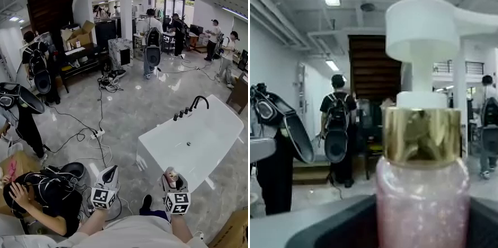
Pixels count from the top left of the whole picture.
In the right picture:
- whether the surface at [304, 98] is farther from the viewer than the surface at [337, 36]
(Y/N)
- Y
- whether the surface at [488, 192] is farther from the viewer than the surface at [310, 173]
(Y/N)
- N
- whether the surface at [330, 169] is farther from the viewer than the surface at [365, 80]
(Y/N)
- N
- From this vantage point, how far off is the surface at [308, 109]?
- 485 cm
